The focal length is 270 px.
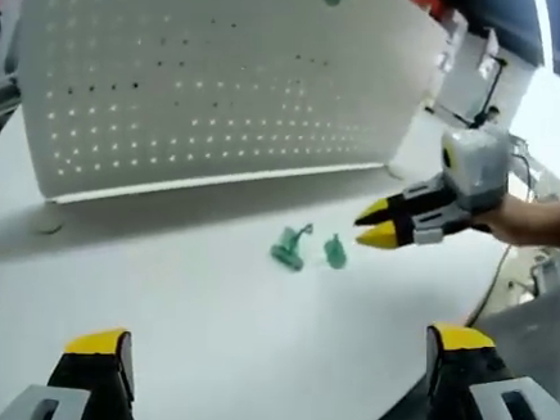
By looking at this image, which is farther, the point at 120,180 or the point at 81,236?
the point at 120,180

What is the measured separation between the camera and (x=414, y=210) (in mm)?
291

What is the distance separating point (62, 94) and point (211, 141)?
8.20 inches

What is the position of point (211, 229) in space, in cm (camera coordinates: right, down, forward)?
(-8.6, 2.4, 33.6)

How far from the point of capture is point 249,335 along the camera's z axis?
244 millimetres

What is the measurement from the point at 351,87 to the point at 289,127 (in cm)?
12.8

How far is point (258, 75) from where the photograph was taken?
0.319m

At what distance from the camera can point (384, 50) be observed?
1.264 feet

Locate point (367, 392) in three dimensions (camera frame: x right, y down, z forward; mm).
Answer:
(89, 183, 220)

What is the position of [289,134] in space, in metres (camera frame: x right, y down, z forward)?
(0.015, -0.118, 0.417)

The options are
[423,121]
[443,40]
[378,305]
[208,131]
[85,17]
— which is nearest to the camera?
[85,17]

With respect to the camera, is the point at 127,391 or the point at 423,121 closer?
the point at 127,391

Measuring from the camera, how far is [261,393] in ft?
0.662

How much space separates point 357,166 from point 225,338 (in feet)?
1.522

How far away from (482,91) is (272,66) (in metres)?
5.415

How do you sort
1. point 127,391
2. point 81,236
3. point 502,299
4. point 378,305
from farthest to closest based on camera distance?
point 502,299 > point 378,305 > point 81,236 > point 127,391

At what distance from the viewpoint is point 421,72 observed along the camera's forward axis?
470 millimetres

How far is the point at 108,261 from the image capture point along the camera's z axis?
0.253 m

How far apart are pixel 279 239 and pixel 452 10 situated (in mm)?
5342

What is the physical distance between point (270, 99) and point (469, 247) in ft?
1.601

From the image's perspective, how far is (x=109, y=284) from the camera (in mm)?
235

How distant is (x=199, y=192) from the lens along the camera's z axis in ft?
1.252

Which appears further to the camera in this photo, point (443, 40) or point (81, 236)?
point (443, 40)
